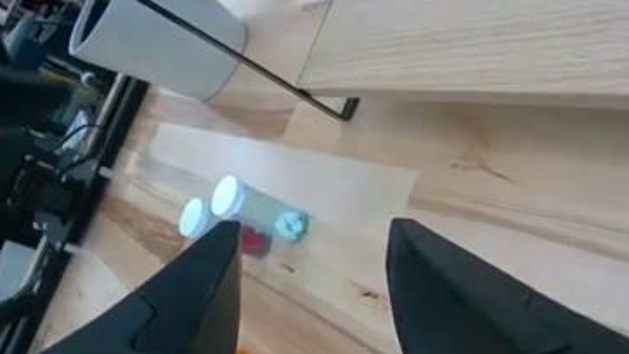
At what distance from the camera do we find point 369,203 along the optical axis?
0.34 meters

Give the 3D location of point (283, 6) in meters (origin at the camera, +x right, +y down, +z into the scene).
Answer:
(-0.030, -0.161, 0.523)

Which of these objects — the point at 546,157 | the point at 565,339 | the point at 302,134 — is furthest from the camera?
the point at 302,134

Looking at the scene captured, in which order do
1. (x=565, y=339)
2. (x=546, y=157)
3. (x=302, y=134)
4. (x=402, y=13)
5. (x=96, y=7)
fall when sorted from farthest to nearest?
(x=96, y=7) → (x=302, y=134) → (x=402, y=13) → (x=546, y=157) → (x=565, y=339)

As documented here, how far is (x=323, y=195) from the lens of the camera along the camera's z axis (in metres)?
0.37

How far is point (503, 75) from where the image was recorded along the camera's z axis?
9.38 inches

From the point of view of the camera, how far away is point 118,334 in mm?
62

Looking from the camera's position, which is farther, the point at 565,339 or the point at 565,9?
the point at 565,9

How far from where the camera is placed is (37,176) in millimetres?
690

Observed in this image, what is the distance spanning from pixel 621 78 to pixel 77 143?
2.359ft

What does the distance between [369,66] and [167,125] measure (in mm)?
379

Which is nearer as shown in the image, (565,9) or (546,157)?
(565,9)

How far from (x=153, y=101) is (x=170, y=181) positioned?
0.595ft

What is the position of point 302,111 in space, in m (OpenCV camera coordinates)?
(-0.010, -0.050, 0.429)

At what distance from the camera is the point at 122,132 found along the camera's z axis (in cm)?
73.4

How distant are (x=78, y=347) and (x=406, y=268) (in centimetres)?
5.4

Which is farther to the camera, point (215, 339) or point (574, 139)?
point (574, 139)

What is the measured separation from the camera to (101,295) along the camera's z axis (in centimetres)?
58.0

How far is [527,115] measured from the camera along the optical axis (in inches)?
10.92

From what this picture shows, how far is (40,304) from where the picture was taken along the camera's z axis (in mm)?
697

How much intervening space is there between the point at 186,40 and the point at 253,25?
7.9 centimetres

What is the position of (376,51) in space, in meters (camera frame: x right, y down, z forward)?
(0.033, -0.068, 0.307)

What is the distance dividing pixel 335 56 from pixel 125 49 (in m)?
0.24
